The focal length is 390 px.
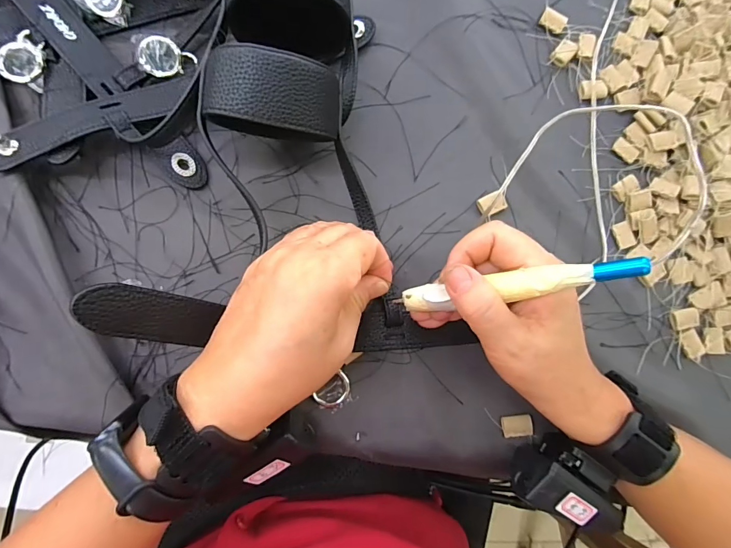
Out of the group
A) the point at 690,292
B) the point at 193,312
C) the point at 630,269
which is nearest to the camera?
the point at 630,269

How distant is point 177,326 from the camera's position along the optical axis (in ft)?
0.705

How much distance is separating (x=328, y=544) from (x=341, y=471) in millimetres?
59

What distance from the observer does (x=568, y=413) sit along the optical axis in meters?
0.228

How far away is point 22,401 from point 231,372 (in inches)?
6.46

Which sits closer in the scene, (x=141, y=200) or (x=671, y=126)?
(x=141, y=200)

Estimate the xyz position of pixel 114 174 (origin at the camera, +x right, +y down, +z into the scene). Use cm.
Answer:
(-17.5, -6.8, 27.4)

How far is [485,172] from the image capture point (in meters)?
0.303

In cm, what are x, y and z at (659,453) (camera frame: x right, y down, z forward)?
(16.6, 10.2, 22.1)

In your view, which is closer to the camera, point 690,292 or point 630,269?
point 630,269

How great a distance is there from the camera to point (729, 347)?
299mm

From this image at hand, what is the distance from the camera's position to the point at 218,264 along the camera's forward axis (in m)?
0.271

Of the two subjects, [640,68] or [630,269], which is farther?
[640,68]

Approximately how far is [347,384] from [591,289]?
0.195m

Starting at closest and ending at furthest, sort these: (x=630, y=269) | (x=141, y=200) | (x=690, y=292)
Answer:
(x=630, y=269) → (x=141, y=200) → (x=690, y=292)

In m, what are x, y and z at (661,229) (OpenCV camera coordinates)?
(0.226, -0.034, 0.304)

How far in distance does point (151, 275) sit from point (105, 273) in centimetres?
3.0

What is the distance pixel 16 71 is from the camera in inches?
10.25

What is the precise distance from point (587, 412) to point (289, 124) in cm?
23.5

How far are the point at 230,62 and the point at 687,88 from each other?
336mm

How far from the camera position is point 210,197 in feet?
0.914

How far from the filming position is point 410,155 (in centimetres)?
30.0

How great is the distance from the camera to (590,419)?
0.226 meters
